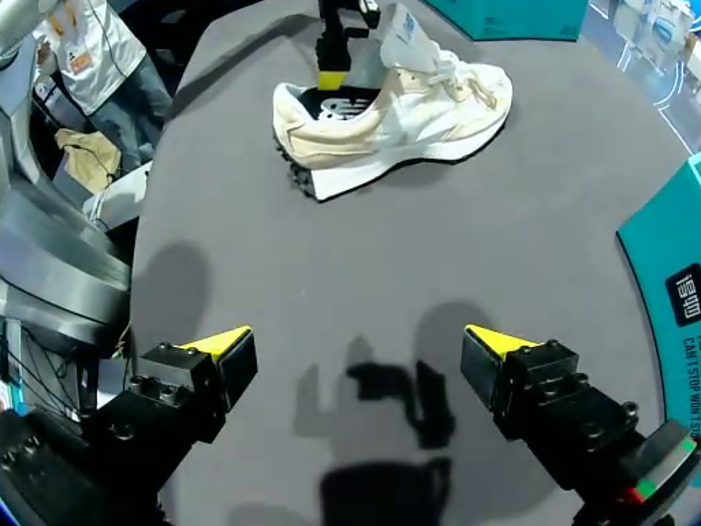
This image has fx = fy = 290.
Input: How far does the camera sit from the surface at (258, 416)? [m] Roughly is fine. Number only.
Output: 0.24
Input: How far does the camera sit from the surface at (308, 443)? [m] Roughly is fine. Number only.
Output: 0.23
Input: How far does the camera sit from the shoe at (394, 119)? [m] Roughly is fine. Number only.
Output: 0.24
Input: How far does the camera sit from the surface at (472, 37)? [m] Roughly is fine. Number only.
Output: 0.37
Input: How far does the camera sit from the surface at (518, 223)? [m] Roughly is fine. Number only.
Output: 0.26
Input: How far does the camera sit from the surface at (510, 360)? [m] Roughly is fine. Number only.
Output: 0.08
